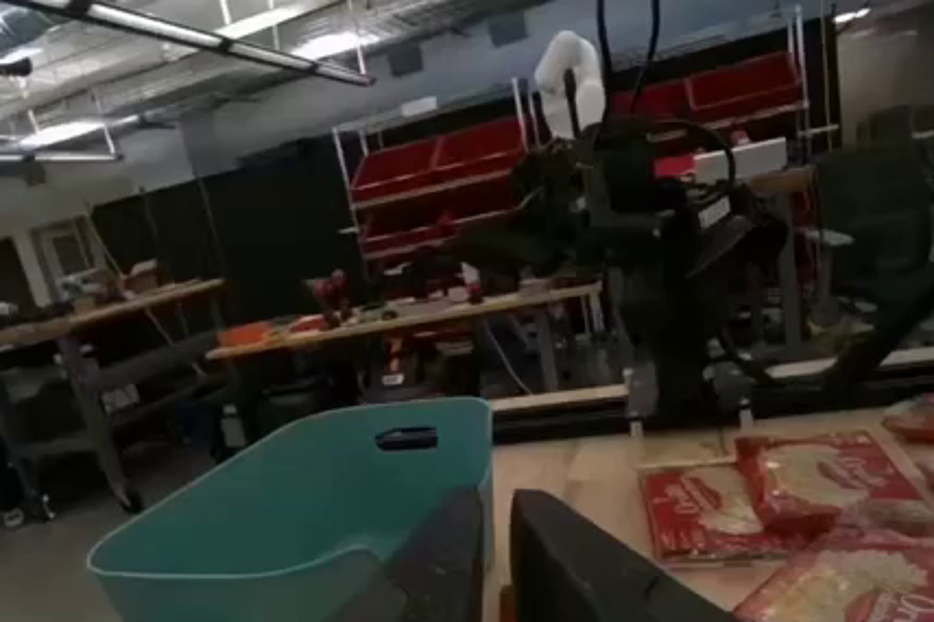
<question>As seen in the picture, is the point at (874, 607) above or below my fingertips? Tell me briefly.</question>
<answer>In the picture, the point at (874, 607) is below the fingertips.</answer>
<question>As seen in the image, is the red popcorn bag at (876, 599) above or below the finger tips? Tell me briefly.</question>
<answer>The red popcorn bag at (876, 599) appears below the finger tips in the image.</answer>
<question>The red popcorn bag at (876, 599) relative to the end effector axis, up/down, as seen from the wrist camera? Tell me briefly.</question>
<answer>17.3 centimetres down.</answer>
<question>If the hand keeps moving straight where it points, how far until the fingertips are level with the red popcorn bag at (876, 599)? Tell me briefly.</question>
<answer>22.1 centimetres along the approach axis.</answer>
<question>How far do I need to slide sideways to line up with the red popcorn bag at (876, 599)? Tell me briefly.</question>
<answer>From here, 22.2 centimetres to the right.</answer>
